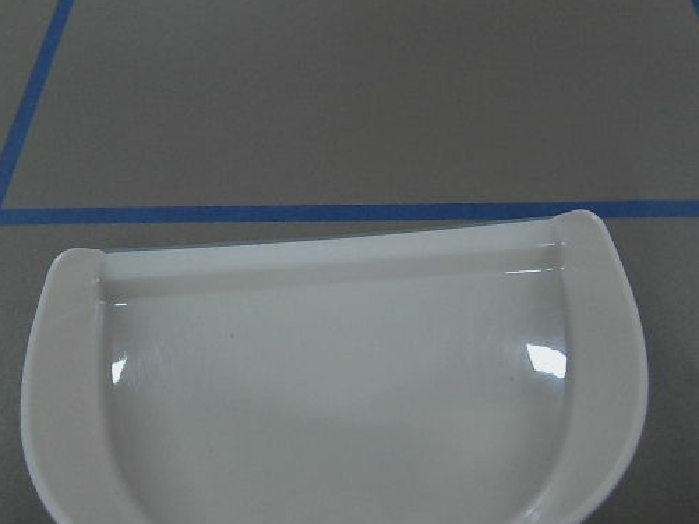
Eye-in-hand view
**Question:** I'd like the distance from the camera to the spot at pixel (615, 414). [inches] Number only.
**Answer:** 9.7

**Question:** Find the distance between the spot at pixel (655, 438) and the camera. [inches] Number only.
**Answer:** 10.0

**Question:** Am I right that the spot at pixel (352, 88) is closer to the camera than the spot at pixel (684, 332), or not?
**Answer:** No

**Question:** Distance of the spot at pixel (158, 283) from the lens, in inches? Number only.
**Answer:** 11.6

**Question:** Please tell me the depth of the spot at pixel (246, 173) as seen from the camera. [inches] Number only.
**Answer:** 13.2

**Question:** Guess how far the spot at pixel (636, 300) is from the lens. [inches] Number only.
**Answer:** 11.3

